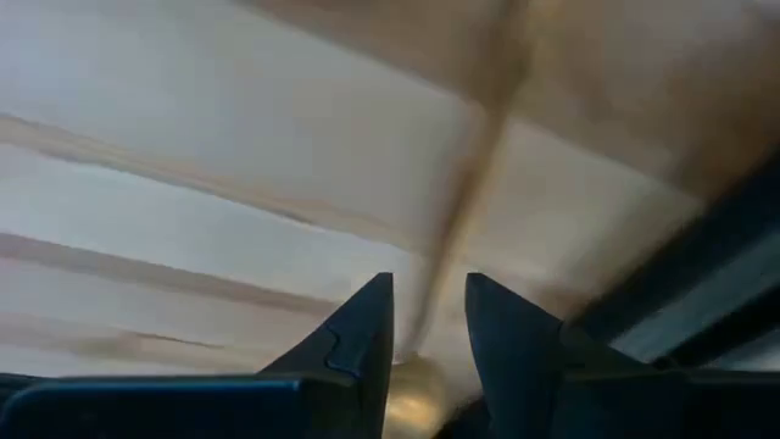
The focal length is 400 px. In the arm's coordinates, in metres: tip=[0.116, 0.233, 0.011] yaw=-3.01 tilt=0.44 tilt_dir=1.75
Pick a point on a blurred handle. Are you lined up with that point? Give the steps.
Blurred handle: at (469, 209)
Spot straight below the gripper: (429, 221)
Error right in the image ≈ 0.012 m
Error up in the image ≈ 0.005 m
Image right, in the arm's axes = (cos(yaw), sin(yaw)) = (cos(-3.01), sin(-3.01)) = (-0.991, -0.131)
Image up, in the arm's axes = (-sin(yaw), cos(yaw)) = (0.131, -0.991)
Move = error right × image right + error up × image up = 0.012 × (-0.991, -0.131) + 0.005 × (0.131, -0.991) = (-0.011, -0.007) m
New position = tip + move = (0.116, 0.233) + (-0.011, -0.007) = (0.105, 0.226) m
Distance to move = √((-0.011)² + (-0.007)²) = 0.013 m
Lined up (within 0.02 m)? 0.013 < 0.02, so yes
